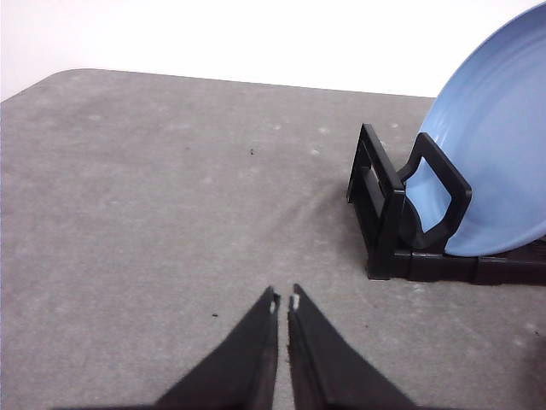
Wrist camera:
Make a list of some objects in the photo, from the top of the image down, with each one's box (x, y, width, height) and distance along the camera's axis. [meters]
1. blue plate: [406, 3, 140, 253], 0.316 m
2. black dish rack: [347, 124, 199, 161], 0.292 m

